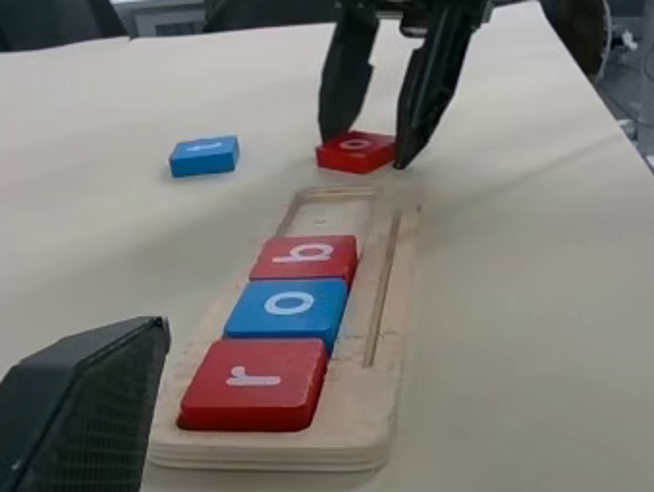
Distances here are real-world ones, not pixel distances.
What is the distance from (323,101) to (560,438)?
0.238 m

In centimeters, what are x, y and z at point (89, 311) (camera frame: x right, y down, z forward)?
(-7.8, 2.2, 25.3)

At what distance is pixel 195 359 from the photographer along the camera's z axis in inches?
8.19

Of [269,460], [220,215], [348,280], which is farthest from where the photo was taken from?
[220,215]

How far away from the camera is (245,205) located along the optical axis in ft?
1.080

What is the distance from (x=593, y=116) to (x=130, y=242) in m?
0.246

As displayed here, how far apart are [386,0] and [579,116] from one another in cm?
13.7

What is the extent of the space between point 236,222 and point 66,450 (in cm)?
24.7

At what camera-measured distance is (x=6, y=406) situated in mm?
70

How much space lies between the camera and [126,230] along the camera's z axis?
31.7 cm

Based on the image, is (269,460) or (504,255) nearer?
(269,460)

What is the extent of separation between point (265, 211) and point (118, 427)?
242 mm

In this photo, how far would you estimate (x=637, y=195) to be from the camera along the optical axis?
0.293 meters

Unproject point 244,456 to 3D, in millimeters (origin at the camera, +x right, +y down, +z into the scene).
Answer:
(-19, 47, 168)

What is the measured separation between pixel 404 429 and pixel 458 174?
0.179 metres

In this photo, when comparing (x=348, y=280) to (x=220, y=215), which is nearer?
(x=348, y=280)

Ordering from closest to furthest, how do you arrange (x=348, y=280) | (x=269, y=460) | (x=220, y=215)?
1. (x=269, y=460)
2. (x=348, y=280)
3. (x=220, y=215)

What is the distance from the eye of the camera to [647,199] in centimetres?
28.8

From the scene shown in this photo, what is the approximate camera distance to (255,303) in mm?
217

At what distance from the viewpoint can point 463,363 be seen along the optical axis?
0.198 m

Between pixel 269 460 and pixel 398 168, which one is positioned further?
pixel 398 168

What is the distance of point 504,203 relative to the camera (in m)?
0.299

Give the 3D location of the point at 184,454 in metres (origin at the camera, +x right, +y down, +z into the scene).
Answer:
(-0.032, 0.048, 0.172)
